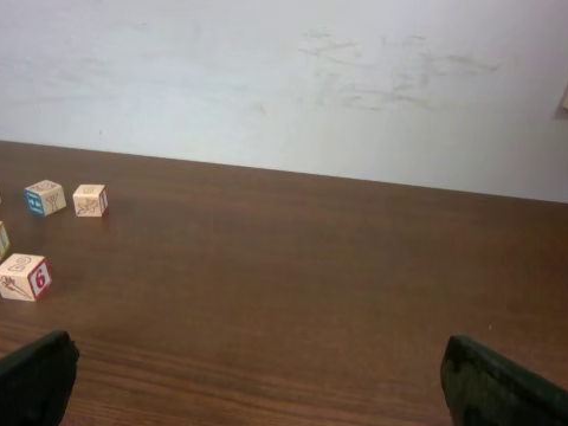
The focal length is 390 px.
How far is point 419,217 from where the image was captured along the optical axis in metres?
0.53

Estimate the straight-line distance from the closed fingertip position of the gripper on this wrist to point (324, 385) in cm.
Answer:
21.5

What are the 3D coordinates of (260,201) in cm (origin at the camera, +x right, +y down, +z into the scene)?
(-3.2, -1.6, 52.8)

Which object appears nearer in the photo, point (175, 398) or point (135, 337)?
point (175, 398)

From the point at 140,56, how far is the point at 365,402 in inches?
21.32

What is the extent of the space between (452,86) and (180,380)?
0.51 meters

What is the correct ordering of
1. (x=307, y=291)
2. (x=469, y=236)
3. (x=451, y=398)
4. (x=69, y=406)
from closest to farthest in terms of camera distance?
(x=451, y=398), (x=69, y=406), (x=307, y=291), (x=469, y=236)

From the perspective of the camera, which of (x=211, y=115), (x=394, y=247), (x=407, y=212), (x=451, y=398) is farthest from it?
(x=211, y=115)

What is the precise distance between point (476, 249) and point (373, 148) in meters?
0.21

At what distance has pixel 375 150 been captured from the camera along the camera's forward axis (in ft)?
1.96

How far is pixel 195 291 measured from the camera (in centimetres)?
35.8

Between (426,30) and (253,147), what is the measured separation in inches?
11.39

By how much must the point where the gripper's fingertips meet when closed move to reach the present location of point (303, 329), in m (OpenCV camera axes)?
(0.023, 0.065, 0.237)

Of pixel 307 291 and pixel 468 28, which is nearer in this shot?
pixel 307 291

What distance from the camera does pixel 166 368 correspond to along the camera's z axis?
282mm

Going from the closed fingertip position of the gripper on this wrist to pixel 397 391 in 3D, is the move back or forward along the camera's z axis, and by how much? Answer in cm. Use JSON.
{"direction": "forward", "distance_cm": 19.3}

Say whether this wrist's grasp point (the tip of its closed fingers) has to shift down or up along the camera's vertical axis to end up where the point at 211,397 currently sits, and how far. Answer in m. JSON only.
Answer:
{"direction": "down", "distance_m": 0.095}

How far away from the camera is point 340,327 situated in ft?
1.11

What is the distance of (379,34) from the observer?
1.709ft

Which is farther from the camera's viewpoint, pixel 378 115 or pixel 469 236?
pixel 378 115

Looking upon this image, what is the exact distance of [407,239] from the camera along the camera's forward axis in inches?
18.72

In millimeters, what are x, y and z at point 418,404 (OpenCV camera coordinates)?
(95, 136, 280)

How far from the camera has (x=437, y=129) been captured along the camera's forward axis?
575mm

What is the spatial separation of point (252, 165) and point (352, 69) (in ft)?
0.69

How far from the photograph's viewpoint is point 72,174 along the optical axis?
0.55 metres

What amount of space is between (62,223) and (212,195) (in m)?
0.19

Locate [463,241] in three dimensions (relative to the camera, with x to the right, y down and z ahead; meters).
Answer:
(0.217, 0.035, 0.482)
